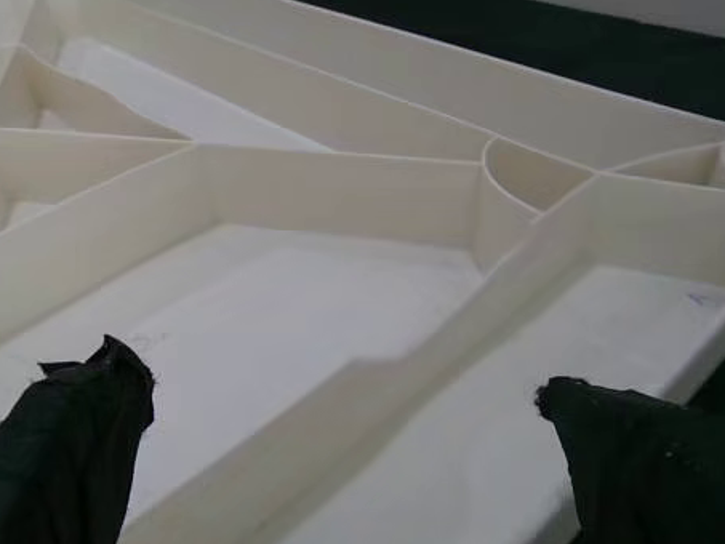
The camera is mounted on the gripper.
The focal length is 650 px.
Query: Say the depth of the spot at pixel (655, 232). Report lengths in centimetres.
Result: Approximately 19.1 cm
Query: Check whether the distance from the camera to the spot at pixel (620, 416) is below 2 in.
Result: No
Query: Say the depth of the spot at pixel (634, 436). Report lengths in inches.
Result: Approximately 3.2 in
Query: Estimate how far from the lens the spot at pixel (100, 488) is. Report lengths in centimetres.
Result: Approximately 7.6 cm
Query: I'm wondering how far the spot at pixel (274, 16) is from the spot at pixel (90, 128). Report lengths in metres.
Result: Approximately 0.105 m
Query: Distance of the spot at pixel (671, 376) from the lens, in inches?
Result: Approximately 5.9 in
